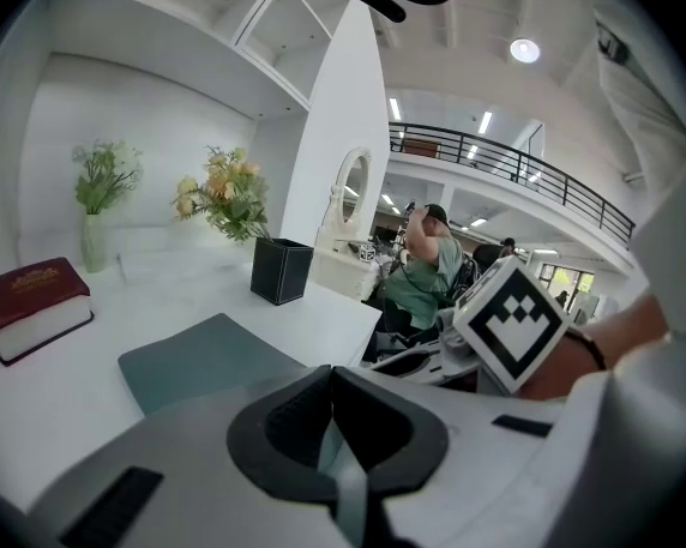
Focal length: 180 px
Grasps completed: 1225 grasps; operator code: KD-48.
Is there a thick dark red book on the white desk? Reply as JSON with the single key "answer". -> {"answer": "yes"}
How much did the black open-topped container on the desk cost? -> Can't tell from the photo
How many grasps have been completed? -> 1225 grasps have been completed.
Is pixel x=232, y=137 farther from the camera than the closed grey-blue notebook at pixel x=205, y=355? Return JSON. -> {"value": true}
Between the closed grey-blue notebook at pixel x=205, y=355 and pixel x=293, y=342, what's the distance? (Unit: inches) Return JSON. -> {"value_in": 5.0}
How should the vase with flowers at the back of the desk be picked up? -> Gently, keeping it upright
